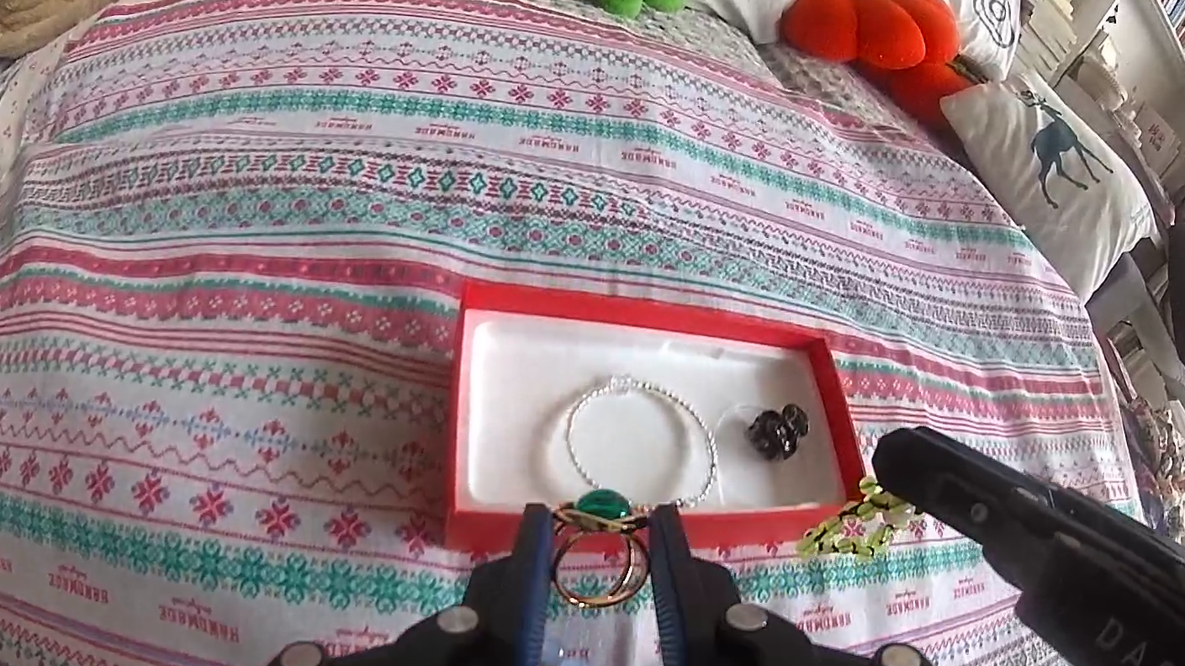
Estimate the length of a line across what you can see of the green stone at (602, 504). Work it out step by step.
Physical span ≈ 1.4 cm
Edge pixels: (573, 504), (630, 504)
Span in the image = 630 − 573 = 57 px
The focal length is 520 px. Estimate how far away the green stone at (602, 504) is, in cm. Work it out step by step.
Depth = focal length × physical span ÷ span in the image = 520 × 1.4 ÷ 57 = 12.8 cm
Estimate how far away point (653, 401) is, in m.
0.222
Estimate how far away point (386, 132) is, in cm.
28.8
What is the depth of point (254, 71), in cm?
26.4
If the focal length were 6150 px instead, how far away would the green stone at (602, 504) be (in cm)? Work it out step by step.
Depth = focal length × physical span ÷ span in the image = 6150 × 1.4 ÷ 57 = 151.1 cm
